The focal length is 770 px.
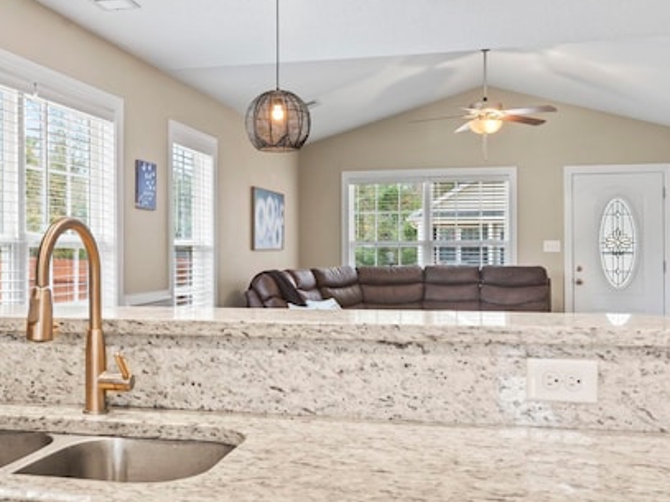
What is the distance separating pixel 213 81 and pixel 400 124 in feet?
11.6

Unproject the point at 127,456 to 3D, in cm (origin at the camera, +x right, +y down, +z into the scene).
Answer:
(-39, 39, 143)

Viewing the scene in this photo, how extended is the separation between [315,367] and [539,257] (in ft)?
23.9

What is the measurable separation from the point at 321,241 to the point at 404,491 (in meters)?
7.82

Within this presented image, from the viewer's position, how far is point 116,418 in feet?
4.78

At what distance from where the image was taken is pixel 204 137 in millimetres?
5849

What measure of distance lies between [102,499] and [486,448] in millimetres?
622

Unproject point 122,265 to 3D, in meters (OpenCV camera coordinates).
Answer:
(-1.24, 0.09, 4.42)

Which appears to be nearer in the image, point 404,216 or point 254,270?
point 254,270

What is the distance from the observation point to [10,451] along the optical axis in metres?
1.48

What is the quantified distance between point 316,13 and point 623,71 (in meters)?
3.58

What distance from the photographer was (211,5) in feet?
12.1

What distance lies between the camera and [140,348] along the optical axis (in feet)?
5.10

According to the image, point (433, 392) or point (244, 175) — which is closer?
point (433, 392)

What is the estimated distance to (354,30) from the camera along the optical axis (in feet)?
13.9

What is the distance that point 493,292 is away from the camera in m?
7.89

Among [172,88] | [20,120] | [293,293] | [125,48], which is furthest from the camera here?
[293,293]

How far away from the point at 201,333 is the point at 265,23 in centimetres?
285

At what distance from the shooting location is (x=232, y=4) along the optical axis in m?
3.67

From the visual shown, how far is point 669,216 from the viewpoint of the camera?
8194mm

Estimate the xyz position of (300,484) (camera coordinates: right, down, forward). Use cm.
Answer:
(-5, 33, 109)

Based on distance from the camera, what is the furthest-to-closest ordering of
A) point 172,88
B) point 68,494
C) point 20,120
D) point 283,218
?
point 283,218 > point 172,88 > point 20,120 > point 68,494

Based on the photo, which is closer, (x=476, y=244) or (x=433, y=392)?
(x=433, y=392)
